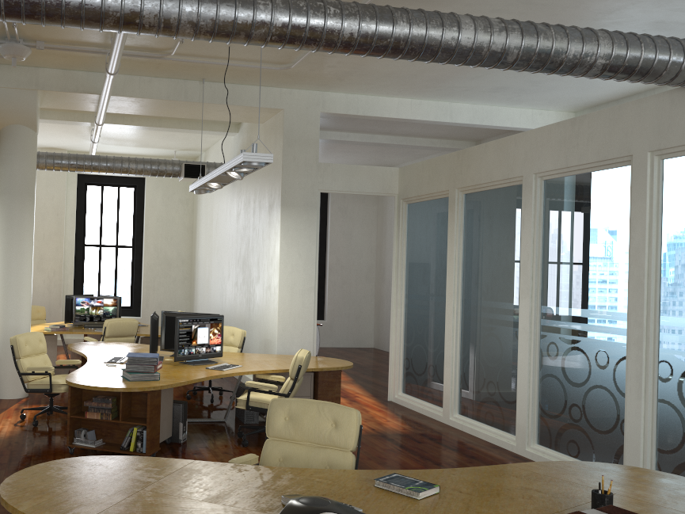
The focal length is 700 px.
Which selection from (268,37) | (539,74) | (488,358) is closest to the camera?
(268,37)

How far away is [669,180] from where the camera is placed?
6393mm

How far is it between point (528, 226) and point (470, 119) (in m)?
3.66

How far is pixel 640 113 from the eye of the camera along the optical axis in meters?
6.59

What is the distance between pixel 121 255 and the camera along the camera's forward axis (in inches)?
918

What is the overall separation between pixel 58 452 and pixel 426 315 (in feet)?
17.3

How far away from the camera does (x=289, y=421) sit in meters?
4.57

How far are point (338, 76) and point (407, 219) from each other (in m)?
2.34

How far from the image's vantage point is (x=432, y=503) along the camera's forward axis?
358 centimetres

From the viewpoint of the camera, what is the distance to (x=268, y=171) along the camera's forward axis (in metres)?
10.6

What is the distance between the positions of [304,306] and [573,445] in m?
4.04

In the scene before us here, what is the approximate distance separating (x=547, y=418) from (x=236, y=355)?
3.66m

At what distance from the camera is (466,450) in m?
7.89

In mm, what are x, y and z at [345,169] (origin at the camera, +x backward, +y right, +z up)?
(-10337, 28, 1267)

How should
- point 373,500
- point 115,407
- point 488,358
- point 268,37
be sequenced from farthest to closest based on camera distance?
point 488,358, point 115,407, point 268,37, point 373,500

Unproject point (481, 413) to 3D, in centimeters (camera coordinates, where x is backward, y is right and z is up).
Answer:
(-868, 157, -183)

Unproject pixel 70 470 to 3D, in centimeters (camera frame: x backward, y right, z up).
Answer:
(-355, -144, -115)

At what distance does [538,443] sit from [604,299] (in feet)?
5.70

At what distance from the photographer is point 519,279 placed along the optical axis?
8130mm

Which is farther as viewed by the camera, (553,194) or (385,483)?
(553,194)

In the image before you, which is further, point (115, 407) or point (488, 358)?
point (488, 358)

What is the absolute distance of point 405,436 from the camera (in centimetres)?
832

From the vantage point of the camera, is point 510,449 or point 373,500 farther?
point 510,449
